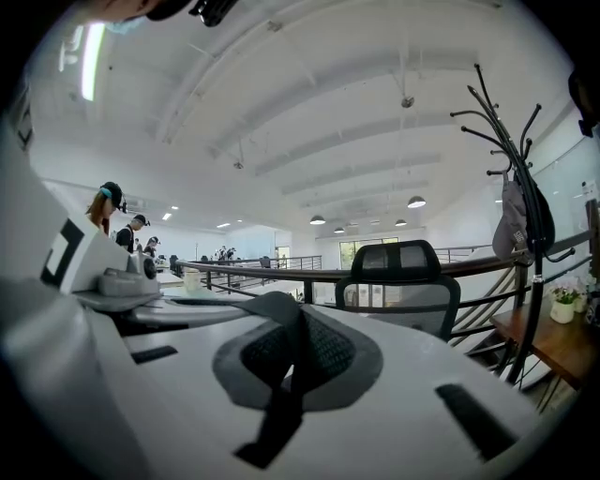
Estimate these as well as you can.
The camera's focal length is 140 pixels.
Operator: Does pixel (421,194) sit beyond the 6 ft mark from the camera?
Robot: Yep.
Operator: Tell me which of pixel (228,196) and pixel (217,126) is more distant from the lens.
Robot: pixel (228,196)
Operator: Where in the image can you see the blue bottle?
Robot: Not in view.
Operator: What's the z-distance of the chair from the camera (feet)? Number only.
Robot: 1.6
